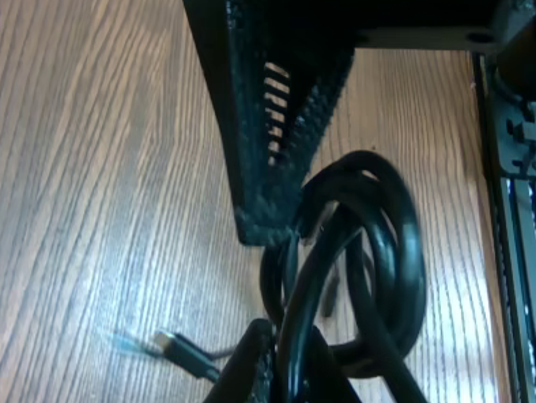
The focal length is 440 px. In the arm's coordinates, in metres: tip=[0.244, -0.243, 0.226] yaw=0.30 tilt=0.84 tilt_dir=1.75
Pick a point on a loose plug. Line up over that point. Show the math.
Loose plug: pixel (174, 347)
Going straight down, the gripper lands at: (241, 356)
Error right in the picture: about -0.047 m
Error up in the picture: about 0.005 m
Picture right, in the arm's axes = (cos(yaw), sin(yaw)) = (cos(0.30), sin(0.30)) = (0.955, 0.296)
Picture up, in the arm's axes = (-sin(yaw), cos(yaw)) = (-0.296, 0.955)
Move = error right * picture right + error up * picture up = -0.047 * (0.955, 0.296) + 0.005 * (-0.296, 0.955) = (-0.046, -0.009) m
Goal = tip + move = (0.244, -0.243) + (-0.046, -0.009) = (0.198, -0.252) m
Length of the move = sqrt((-0.046)^2 + (-0.009)^2) = 0.047 m
Lined up already (within 0.02 m)? 0.047 >= 0.02, so no
